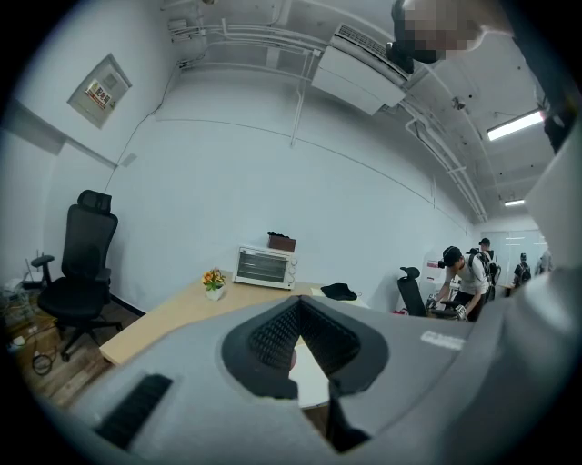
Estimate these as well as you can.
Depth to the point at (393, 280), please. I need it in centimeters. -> Estimated at 143.9cm.
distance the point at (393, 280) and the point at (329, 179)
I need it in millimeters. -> I get 1438mm.
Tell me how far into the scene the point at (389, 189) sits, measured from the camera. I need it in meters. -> The point at (389, 189) sits about 1.472m away.
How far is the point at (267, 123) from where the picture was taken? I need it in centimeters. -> I'd estimate 117.9cm.
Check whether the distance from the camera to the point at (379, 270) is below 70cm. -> Nope.
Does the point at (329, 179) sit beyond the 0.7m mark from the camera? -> Yep.
